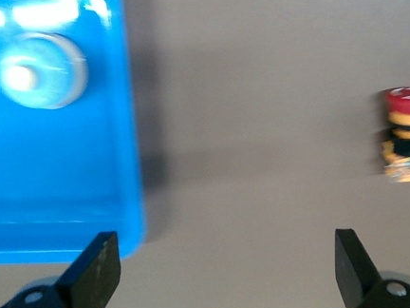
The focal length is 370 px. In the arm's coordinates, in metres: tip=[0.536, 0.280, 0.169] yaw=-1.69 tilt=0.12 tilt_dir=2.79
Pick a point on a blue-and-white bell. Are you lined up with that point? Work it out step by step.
Blue-and-white bell: pixel (40, 72)
Spot straight below the gripper: (241, 125)
Gap right in the image ≈ -0.153 m
Gap up in the image ≈ 0.056 m
Image right, in the arm's axes = (cos(yaw), sin(yaw)) = (cos(-1.69), sin(-1.69)) = (-0.119, -0.993)
Image up, in the arm's axes = (-sin(yaw), cos(yaw)) = (0.993, -0.119)
Move = gap right × image right + gap up × image up = -0.153 × (-0.119, -0.993) + 0.056 × (0.993, -0.119) = (0.074, 0.145) m
Target = tip + move = (0.536, 0.280) + (0.074, 0.145) = (0.610, 0.425) m
Distance to move = √(0.074² + 0.145²) = 0.163 m
Lined up (within 0.02 m)? 0.163 ≥ 0.02, so no
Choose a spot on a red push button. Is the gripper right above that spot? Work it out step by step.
Red push button: pixel (409, 134)
Spot straight below the gripper: (241, 125)
Gap right in the image ≈ 0.141 m
Gap up in the image ≈ -0.001 m
Image right, in the arm's axes = (cos(yaw), sin(yaw)) = (cos(-1.69), sin(-1.69)) = (-0.119, -0.993)
Image up, in the arm's axes = (-sin(yaw), cos(yaw)) = (0.993, -0.119)
Move = gap right × image right + gap up × image up = 0.141 × (-0.119, -0.993) + (-0.001) × (0.993, -0.119) = (-0.018, -0.140) m
Target = tip + move = (0.536, 0.280) + (-0.018, -0.140) = (0.518, 0.140) m
Distance to move = √((-0.018)² + (-0.140)²) = 0.141 m
Lined up (within 0.02 m)? 0.141 ≥ 0.02, so no
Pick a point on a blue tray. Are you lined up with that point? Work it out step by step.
Blue tray: pixel (2, 196)
Spot straight below the gripper: (241, 125)
Gap right in the image ≈ -0.230 m
Gap up in the image ≈ -0.068 m
Image right, in the arm's axes = (cos(yaw), sin(yaw)) = (cos(-1.69), sin(-1.69)) = (-0.119, -0.993)
Image up, in the arm's axes = (-sin(yaw), cos(yaw)) = (0.993, -0.119)
Move = gap right × image right + gap up × image up = -0.230 × (-0.119, -0.993) + (-0.068) × (0.993, -0.119) = (-0.040, 0.236) m
Target = tip + move = (0.536, 0.280) + (-0.040, 0.236) = (0.496, 0.516) m
Distance to move = √((-0.040)² + 0.236²) = 0.239 m
Lined up (within 0.02 m)? 0.239 ≥ 0.02, so no
